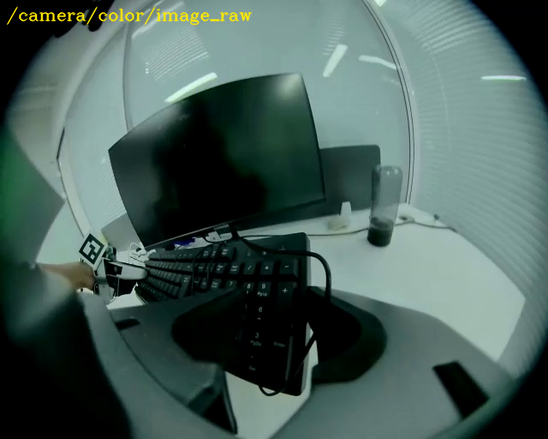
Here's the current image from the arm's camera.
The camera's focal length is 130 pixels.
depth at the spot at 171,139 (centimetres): 24.2
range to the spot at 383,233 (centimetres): 27.6
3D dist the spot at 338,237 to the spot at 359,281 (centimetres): 15.7
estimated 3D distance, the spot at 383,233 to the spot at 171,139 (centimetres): 59.3
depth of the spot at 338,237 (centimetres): 37.3
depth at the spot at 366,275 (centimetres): 24.0
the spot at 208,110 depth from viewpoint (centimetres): 23.6
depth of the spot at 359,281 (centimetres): 23.6
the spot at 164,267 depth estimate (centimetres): 13.1
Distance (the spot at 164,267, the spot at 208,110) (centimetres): 34.5
